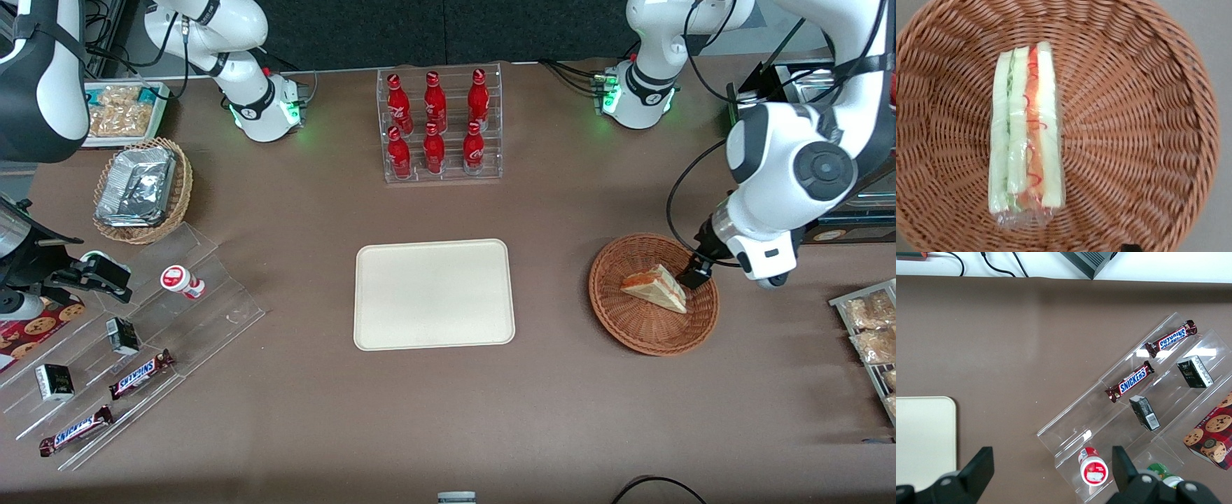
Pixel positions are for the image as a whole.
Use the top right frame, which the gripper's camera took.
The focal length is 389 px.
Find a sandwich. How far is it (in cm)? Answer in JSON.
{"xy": [1026, 135], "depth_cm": 27.7}
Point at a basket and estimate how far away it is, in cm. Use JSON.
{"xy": [1146, 131], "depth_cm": 35.8}
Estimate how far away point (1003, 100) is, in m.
0.30
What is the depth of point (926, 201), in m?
0.36
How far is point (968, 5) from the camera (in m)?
0.32
